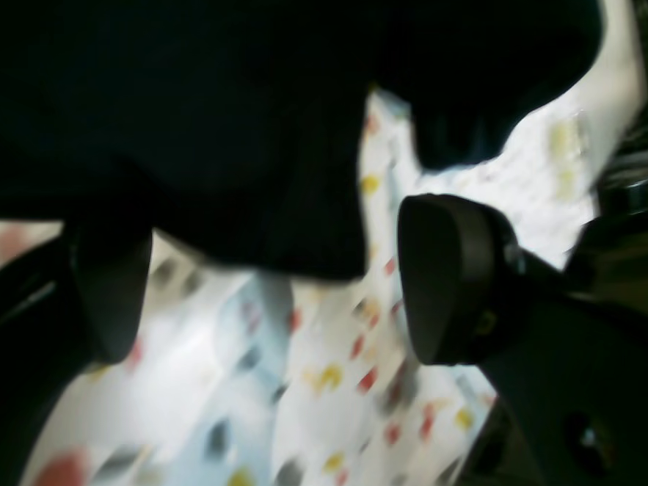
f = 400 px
<question>Please compare the point at x=122, y=406 and the point at x=247, y=418 and say which is nearer to the camera.</question>
<answer>the point at x=122, y=406</answer>
<question>How far from the point at x=287, y=384 is the point at x=122, y=406? Give it in inches.</question>
<answer>2.2 inches</answer>
<question>How far from the camera would you say the point at x=252, y=468 is? Give it in inches.</question>
<answer>4.9 inches</answer>
<question>Please report the distance between the lens and the point at x=60, y=470. Give it in inches.</question>
<answer>3.3 inches</answer>
<question>Please report the distance between the lens and the point at x=358, y=448. Give it in inches.</question>
<answer>6.5 inches</answer>
<question>depth from camera for the point at x=287, y=384
Give it in inches.</question>
<answer>5.4 inches</answer>
